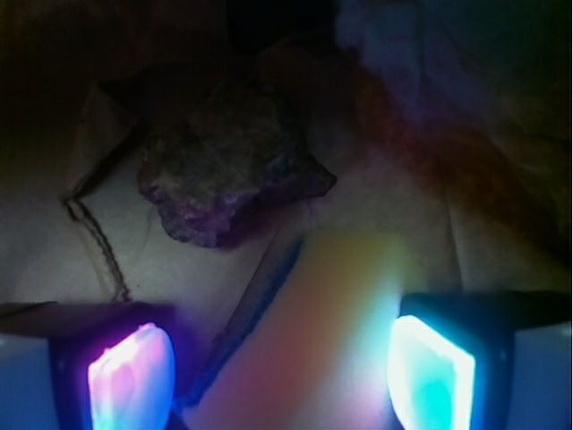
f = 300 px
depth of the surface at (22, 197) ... 66 mm
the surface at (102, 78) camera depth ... 73 mm
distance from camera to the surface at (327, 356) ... 74 mm
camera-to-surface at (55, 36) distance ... 68 mm
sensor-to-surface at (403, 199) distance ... 74 mm
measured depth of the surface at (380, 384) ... 74 mm
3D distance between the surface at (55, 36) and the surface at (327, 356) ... 107 mm
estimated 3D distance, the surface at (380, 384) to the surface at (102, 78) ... 106 mm
